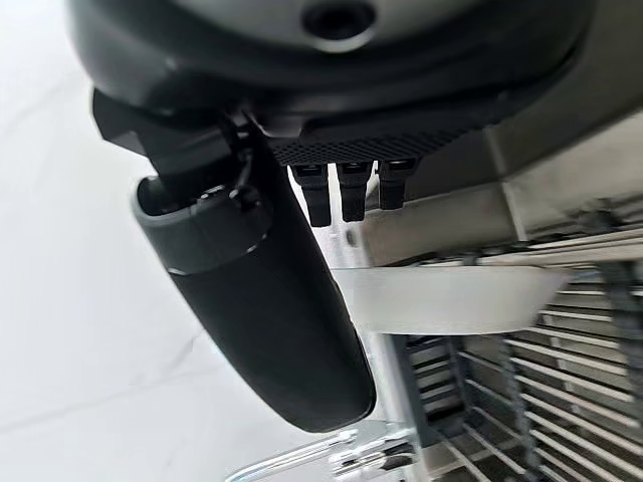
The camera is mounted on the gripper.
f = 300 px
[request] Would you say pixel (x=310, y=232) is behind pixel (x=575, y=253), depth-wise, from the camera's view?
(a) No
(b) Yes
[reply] (a) No
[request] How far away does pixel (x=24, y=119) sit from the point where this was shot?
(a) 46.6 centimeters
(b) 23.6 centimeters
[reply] (a) 46.6 centimeters
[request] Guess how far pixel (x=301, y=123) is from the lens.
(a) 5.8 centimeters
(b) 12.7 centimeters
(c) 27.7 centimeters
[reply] (a) 5.8 centimeters
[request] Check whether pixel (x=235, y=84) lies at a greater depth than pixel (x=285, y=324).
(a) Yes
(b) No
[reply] (b) No
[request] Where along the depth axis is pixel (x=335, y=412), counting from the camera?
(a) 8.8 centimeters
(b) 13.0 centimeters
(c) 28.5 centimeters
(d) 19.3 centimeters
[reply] (a) 8.8 centimeters
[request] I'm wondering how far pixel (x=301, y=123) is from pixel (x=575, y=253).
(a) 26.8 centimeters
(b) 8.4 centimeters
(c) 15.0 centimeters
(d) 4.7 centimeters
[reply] (c) 15.0 centimeters
